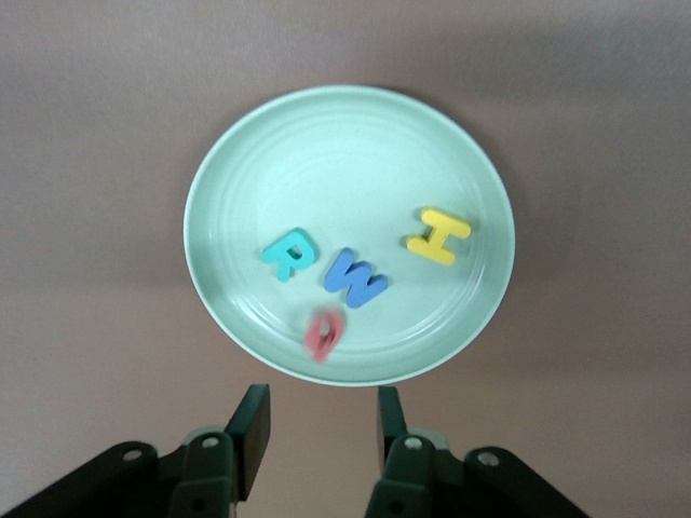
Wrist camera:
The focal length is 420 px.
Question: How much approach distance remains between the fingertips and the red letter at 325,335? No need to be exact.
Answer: Roughly 5in.

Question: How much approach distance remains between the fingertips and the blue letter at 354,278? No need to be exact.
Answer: Roughly 5in.

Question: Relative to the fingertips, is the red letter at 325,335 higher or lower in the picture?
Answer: In the picture, the red letter at 325,335 appears higher than the fingertips.

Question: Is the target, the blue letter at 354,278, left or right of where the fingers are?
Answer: From what I can see, right.

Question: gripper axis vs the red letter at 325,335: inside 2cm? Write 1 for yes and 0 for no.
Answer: 1

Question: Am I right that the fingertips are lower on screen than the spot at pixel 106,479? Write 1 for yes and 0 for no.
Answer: 0.

